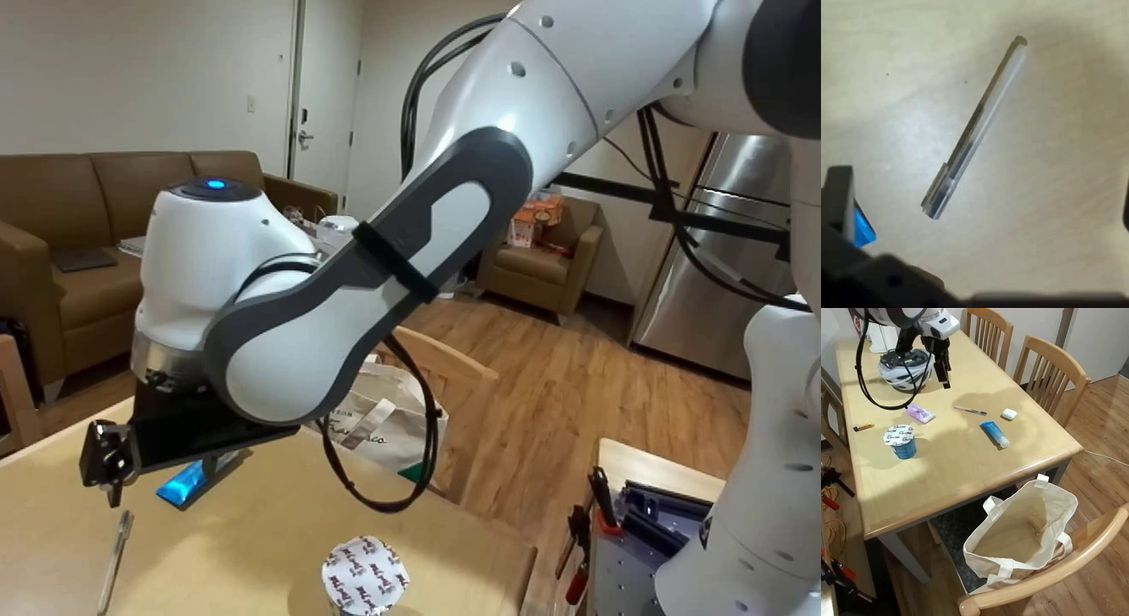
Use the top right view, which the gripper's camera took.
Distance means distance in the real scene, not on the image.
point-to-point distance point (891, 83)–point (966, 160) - 77 mm
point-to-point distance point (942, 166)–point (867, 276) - 267 mm
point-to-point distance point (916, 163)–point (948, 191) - 32 mm
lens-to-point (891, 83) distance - 317 mm
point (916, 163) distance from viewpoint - 352 mm
